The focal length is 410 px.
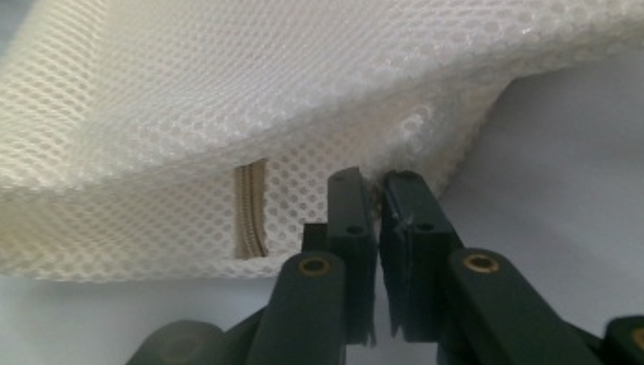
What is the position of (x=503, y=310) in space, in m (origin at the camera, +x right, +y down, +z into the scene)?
(0.026, 0.018, 0.057)

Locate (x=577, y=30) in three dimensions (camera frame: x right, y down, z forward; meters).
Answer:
(0.053, -0.031, 0.081)

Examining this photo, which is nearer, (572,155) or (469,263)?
(469,263)

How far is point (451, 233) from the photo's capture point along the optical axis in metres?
0.075

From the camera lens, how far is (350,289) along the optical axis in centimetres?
7.7

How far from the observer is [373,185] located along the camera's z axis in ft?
0.350

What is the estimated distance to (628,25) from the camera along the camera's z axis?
3.14 inches

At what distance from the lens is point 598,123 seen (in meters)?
0.152

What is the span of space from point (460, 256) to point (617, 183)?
10.6 centimetres

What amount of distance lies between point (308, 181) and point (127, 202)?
0.054 m

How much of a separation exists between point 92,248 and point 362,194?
9.0 cm

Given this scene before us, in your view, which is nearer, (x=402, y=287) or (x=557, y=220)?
(x=402, y=287)

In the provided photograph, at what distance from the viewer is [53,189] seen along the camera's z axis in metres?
0.102

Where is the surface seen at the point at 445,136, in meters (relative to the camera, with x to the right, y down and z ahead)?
(0.035, -0.013, 0.114)

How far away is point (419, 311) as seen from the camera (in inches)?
3.02

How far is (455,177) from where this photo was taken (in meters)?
0.149

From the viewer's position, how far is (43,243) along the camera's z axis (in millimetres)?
125

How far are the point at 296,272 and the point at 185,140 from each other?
47 millimetres

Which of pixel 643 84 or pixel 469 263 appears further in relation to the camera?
pixel 643 84

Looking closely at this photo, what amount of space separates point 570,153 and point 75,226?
171 millimetres

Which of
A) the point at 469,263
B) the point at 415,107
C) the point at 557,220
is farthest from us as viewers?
the point at 557,220

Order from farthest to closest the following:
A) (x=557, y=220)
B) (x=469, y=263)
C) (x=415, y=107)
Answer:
(x=557, y=220), (x=415, y=107), (x=469, y=263)

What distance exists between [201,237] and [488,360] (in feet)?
0.319
